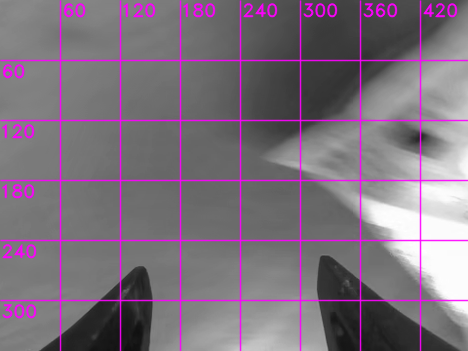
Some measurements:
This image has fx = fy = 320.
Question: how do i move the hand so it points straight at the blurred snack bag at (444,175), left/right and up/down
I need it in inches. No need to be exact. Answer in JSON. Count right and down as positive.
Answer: {"right_in": 4, "down_in": 0}

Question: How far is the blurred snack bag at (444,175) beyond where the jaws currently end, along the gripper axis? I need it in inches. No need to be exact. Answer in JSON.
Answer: {"estimate_in": 3}

